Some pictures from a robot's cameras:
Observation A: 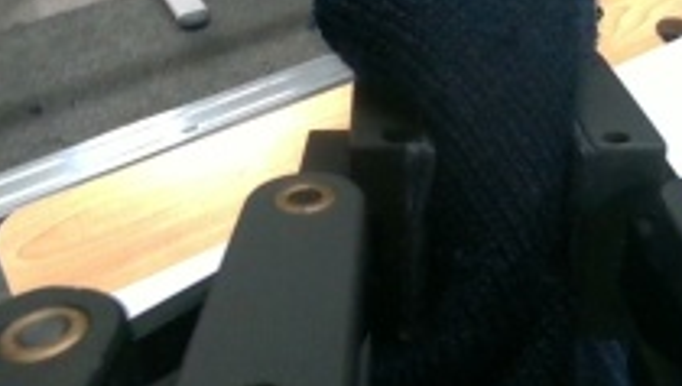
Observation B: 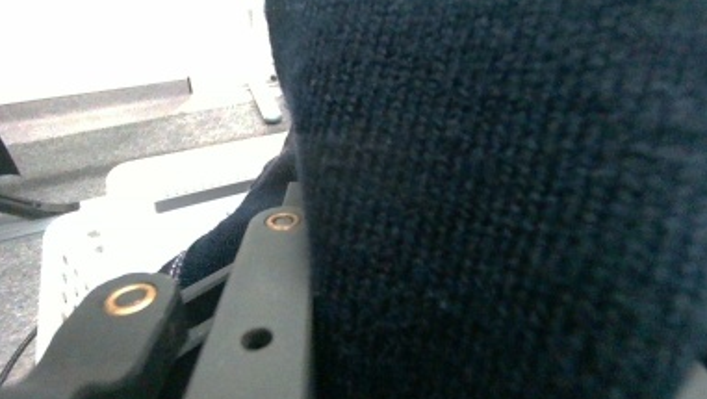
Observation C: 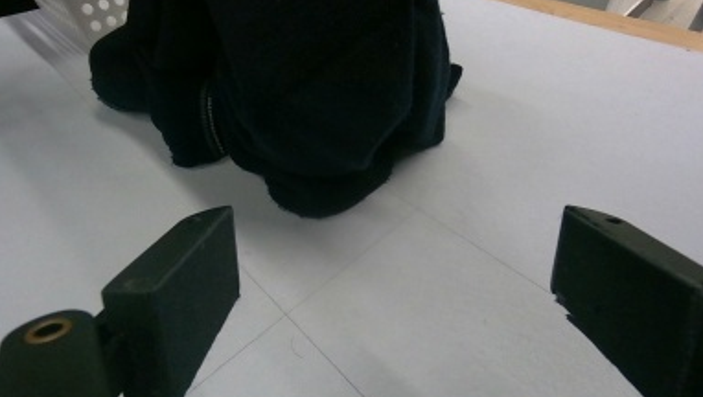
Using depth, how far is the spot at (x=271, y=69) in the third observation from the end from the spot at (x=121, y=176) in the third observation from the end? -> around 1.04 meters
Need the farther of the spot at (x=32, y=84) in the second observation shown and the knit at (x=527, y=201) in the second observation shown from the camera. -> the spot at (x=32, y=84) in the second observation shown
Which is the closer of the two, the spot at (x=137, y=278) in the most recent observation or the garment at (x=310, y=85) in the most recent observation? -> the spot at (x=137, y=278) in the most recent observation
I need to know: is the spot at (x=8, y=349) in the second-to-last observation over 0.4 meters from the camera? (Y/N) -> Y
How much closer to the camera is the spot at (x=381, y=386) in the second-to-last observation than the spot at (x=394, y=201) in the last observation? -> 0.17 meters
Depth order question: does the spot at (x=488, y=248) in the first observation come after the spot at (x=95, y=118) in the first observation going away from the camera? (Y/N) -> N
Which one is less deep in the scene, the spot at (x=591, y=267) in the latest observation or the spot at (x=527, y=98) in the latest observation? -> the spot at (x=591, y=267) in the latest observation
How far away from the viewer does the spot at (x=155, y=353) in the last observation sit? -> around 0.07 meters
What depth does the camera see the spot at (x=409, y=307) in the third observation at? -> around 0.19 meters
